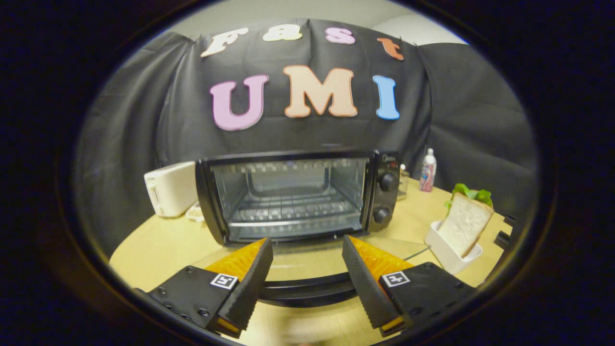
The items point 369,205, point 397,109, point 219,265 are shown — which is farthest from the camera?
point 397,109

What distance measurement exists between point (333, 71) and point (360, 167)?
69.8 centimetres

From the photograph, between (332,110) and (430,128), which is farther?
(430,128)

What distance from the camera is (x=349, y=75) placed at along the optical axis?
0.631 meters

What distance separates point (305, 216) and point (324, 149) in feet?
0.550

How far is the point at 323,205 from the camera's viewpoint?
367 mm

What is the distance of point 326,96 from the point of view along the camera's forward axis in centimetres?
65.9

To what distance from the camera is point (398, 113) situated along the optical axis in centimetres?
74.4

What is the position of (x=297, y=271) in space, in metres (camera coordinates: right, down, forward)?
(-0.023, 0.176, 0.218)

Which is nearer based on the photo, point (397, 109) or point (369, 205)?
point (369, 205)

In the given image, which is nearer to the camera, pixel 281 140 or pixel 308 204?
pixel 308 204

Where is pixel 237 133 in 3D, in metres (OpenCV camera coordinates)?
(-0.343, -0.243, 0.648)

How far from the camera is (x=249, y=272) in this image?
0.263 feet

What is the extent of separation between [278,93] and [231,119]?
10.28 inches

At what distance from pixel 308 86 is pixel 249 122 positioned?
0.343 m

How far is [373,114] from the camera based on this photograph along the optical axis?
0.724m

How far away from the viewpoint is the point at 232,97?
58.4cm

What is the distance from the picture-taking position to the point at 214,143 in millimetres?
637

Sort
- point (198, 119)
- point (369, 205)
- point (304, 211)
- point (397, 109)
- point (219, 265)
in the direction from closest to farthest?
1. point (219, 265)
2. point (369, 205)
3. point (304, 211)
4. point (198, 119)
5. point (397, 109)

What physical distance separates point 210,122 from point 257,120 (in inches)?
9.56

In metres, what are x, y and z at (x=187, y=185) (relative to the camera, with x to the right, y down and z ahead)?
(-0.430, 0.025, 0.425)

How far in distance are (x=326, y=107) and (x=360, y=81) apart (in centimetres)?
27.6

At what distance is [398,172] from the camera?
0.863ft
